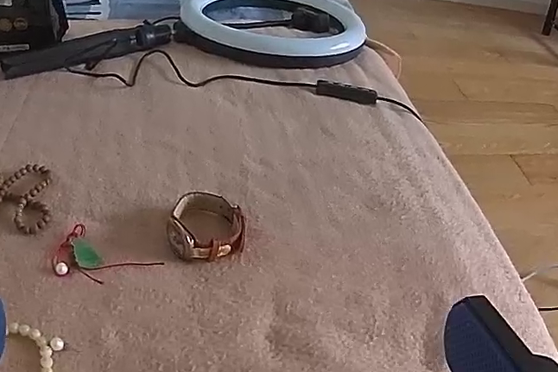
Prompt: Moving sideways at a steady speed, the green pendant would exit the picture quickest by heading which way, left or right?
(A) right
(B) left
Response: (B) left

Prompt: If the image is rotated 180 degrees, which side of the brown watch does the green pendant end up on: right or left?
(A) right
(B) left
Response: (A) right

